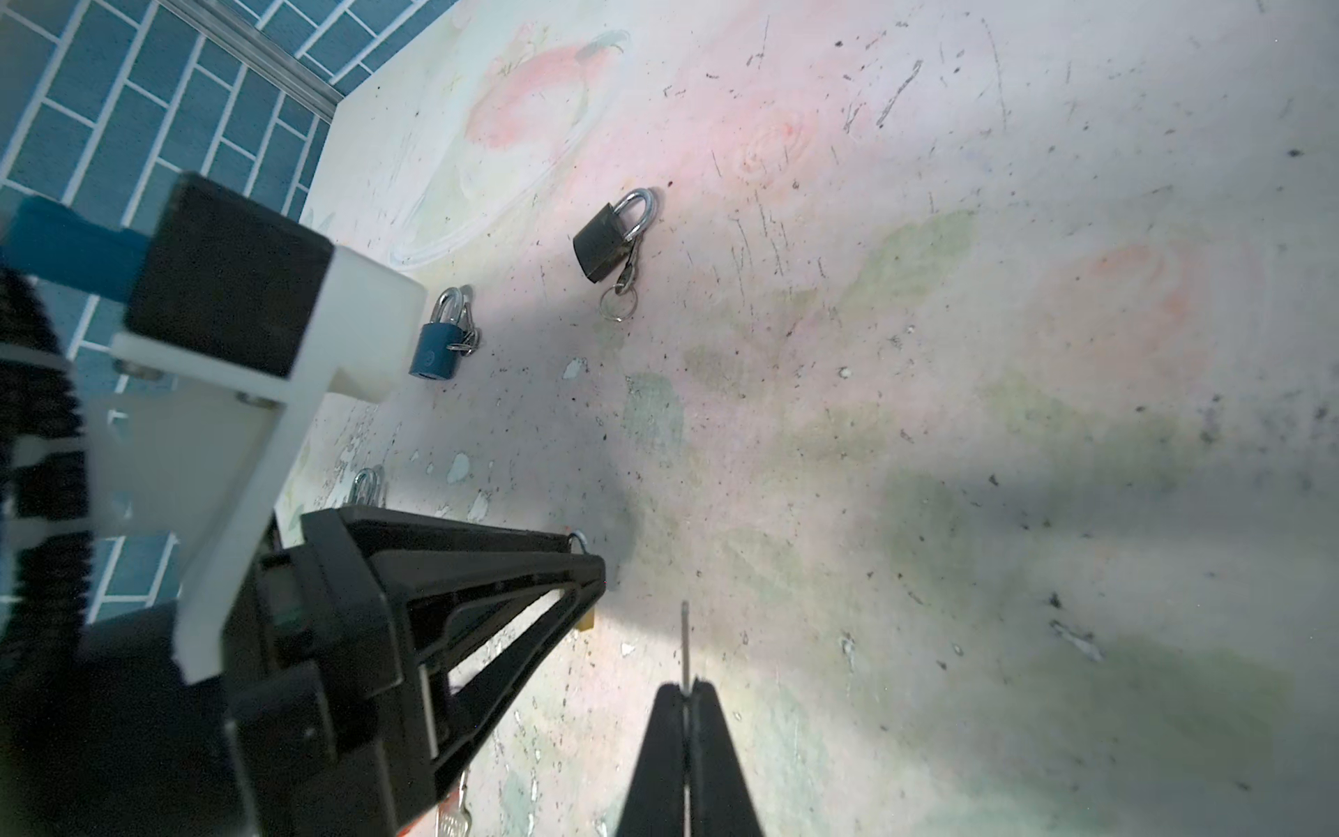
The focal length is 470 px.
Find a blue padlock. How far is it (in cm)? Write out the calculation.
Location: (448, 338)
Edge pixels: (426, 378), (468, 303)
Size in pixels = sqrt((468 - 426)^2 + (378 - 303)^2) = 86 px
Physical size: about 5.7 cm
Depth = focal length * physical size / size in pixels = 470 * 5.7 / 86 = 31.2 cm
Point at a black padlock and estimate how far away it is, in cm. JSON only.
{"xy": [602, 245], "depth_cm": 25.1}
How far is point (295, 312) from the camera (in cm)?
9.9
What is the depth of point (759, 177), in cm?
21.9
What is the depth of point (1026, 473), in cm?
13.9
